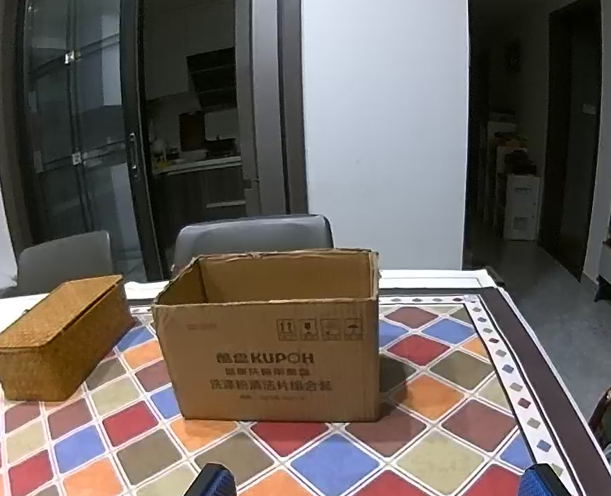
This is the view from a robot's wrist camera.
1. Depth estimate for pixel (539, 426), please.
383 mm.
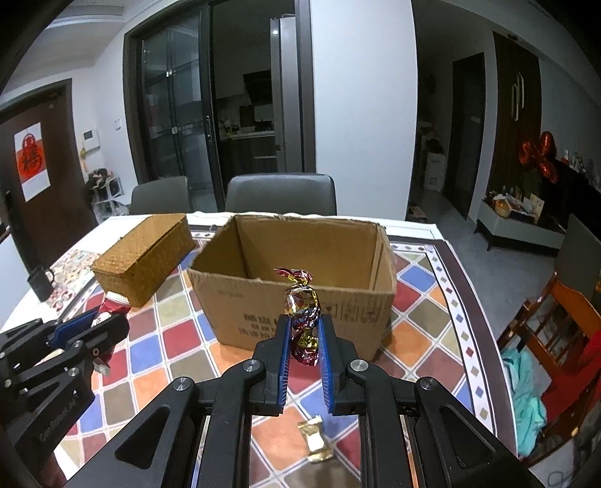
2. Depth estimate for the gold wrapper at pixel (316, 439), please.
205 mm.
